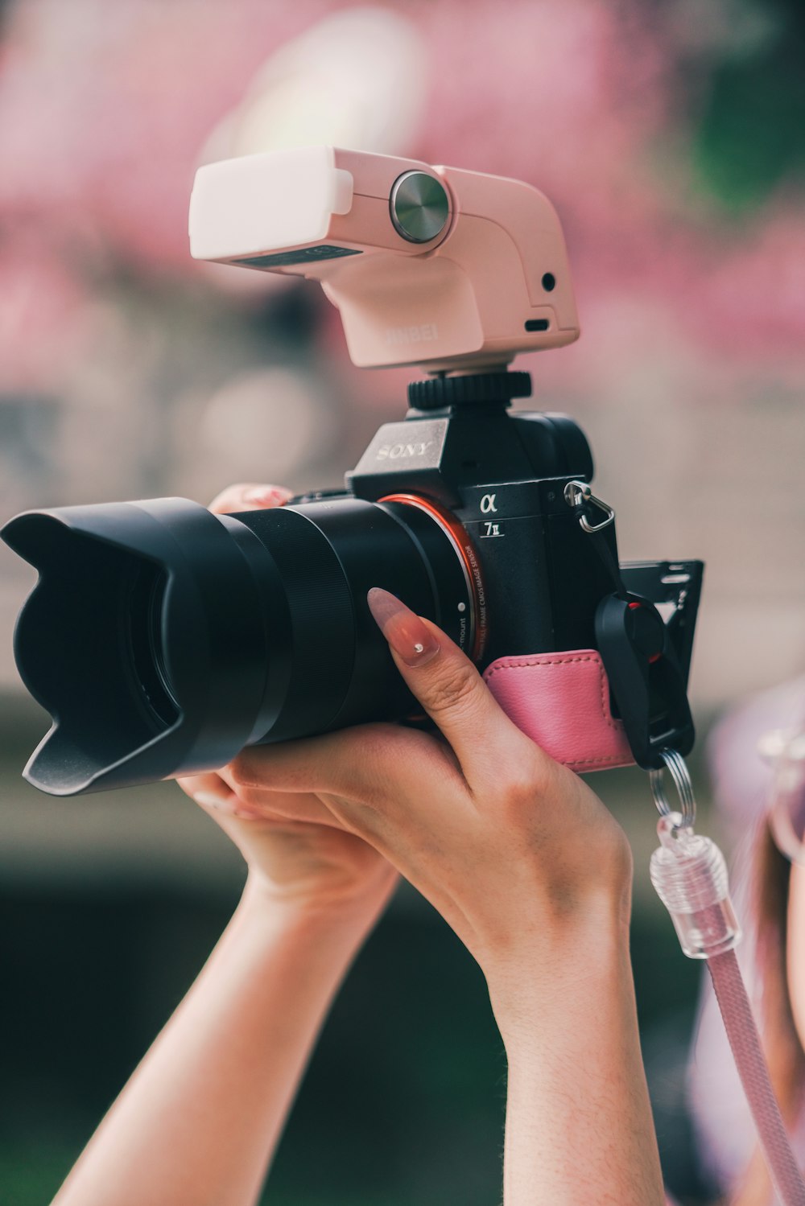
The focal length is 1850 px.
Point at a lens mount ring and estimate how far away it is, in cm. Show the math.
Position in the image: (464, 563)
Edges: (420, 495), (481, 656)
Span in pixels = sqrt((481 - 420)**2 + (656 - 495)**2) = 172 px
True span ~ 4.8 cm
Depth = focal length * true span / span in pixels = 1850 * 4.8 / 172 = 51.6 cm
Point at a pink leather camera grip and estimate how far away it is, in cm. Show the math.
Position in the image: (563, 707)
Edges: (498, 657), (630, 763)
Span in pixels = sqrt((630 - 498)**2 + (763 - 657)**2) = 169 px
True span ~ 4.5 cm
Depth = focal length * true span / span in pixels = 1850 * 4.5 / 169 = 49.3 cm
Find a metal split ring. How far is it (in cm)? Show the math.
Position in the image: (679, 785)
Edges: (664, 751), (686, 828)
Span in pixels = sqrt((686 - 664)**2 + (828 - 751)**2) = 80 px
True span ~ 2.1 cm
Depth = focal length * true span / span in pixels = 1850 * 2.1 / 80 = 48.6 cm
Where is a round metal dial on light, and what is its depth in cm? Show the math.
Position in the image: (419, 207)
Edges: (413, 171), (425, 241)
Span in pixels = sqrt((425 - 413)**2 + (241 - 171)**2) = 71 px
True span ~ 1.9 cm
Depth = focal length * true span / span in pixels = 1850 * 1.9 / 71 = 49.5 cm
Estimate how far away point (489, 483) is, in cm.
51.3
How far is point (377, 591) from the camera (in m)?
0.477
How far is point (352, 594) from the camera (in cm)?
47.7
